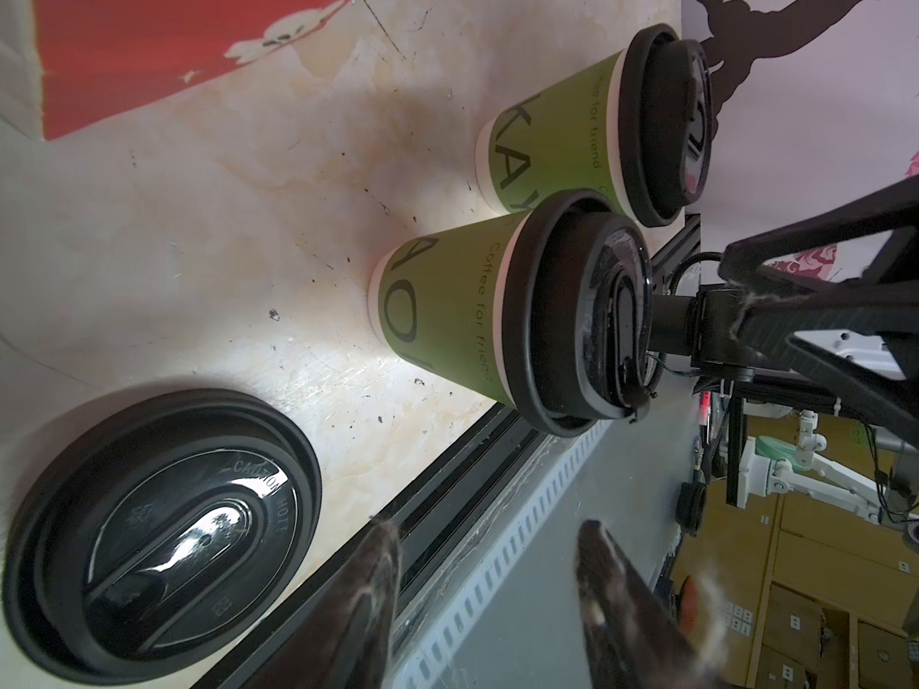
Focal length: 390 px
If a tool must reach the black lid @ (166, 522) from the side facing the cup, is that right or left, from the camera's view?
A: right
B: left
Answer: A
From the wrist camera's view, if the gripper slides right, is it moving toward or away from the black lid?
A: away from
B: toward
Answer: A
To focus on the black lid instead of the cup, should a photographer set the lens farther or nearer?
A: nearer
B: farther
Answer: A
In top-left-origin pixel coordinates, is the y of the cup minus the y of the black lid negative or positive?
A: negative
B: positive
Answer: A
